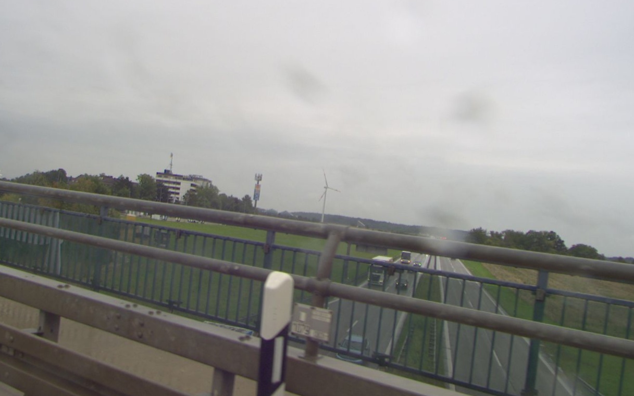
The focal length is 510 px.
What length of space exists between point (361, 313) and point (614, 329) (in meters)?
84.0

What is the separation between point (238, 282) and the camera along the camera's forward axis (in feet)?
17.5

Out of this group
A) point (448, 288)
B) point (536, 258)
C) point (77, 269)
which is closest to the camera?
point (536, 258)

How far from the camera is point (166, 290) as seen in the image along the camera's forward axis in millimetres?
5745

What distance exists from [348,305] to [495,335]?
124cm

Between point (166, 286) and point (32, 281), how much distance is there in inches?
94.7

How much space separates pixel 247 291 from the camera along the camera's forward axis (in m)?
5.20

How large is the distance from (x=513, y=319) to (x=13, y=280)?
622cm

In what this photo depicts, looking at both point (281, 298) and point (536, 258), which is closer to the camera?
point (536, 258)

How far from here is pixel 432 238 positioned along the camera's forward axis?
7.37 feet

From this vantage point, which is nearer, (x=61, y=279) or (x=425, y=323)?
(x=425, y=323)

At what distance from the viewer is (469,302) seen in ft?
14.5

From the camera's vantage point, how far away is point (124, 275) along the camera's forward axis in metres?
6.00

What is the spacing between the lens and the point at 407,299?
462 centimetres

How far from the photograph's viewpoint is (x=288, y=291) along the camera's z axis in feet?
16.7

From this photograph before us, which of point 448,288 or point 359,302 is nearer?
point 448,288

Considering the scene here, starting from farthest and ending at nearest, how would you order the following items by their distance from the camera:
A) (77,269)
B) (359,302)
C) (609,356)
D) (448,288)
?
1. (77,269)
2. (359,302)
3. (448,288)
4. (609,356)

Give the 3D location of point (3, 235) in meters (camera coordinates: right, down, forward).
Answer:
(-4.67, 0.53, 7.15)

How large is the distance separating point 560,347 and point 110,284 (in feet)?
15.7

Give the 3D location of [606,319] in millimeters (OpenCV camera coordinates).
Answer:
(43913, 18105, 84652)

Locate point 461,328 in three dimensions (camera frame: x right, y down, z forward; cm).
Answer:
(118, 105, 440)

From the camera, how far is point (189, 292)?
217 inches

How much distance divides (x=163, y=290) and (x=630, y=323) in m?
93.2
